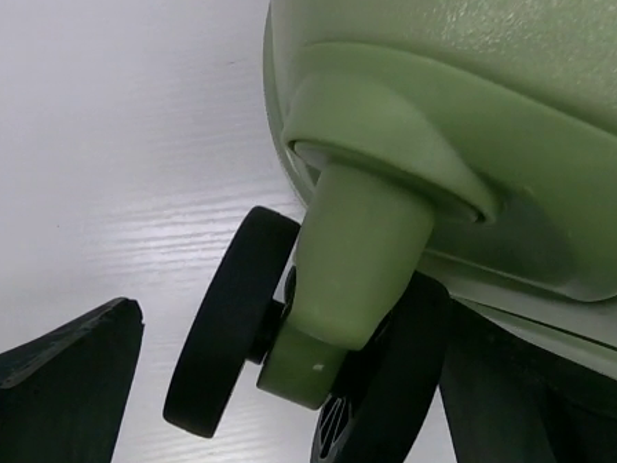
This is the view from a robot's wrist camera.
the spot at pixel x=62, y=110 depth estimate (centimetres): 29.8
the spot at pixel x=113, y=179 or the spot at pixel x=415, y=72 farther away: spot at pixel x=113, y=179
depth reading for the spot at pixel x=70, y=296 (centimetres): 29.6
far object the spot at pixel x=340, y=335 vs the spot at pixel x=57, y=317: spot at pixel x=57, y=317
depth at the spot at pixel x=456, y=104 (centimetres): 8.7
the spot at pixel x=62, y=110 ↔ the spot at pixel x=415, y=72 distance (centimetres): 26.4
